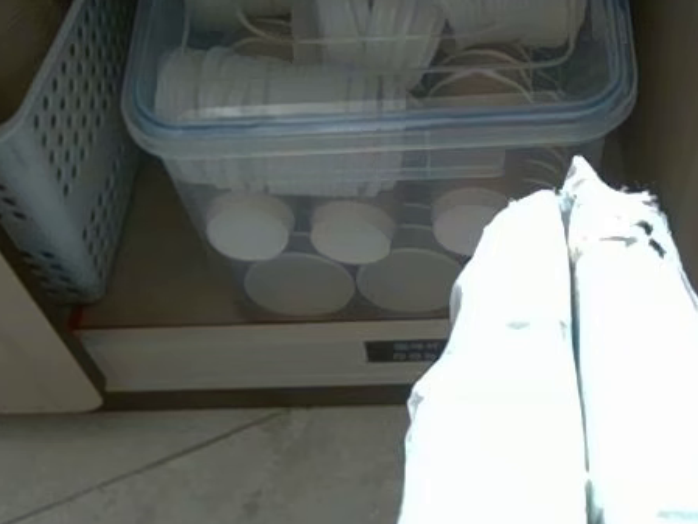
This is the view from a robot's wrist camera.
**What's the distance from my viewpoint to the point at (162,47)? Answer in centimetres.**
roughly 65.0 cm

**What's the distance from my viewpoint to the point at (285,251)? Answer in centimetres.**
roughly 71.3 cm

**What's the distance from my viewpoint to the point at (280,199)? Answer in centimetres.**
roughly 67.1 cm

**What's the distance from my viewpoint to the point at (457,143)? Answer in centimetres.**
roughly 57.2 cm

